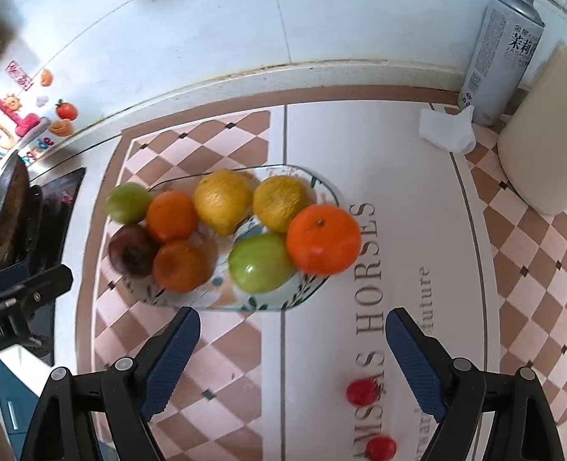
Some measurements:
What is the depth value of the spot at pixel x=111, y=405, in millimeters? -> 49 mm
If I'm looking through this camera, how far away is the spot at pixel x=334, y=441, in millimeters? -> 198 mm
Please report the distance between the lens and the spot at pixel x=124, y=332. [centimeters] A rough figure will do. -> 28 cm
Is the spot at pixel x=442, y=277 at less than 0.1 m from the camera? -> no
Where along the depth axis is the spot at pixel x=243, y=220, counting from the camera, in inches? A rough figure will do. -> 12 in
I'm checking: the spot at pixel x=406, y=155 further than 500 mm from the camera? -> no
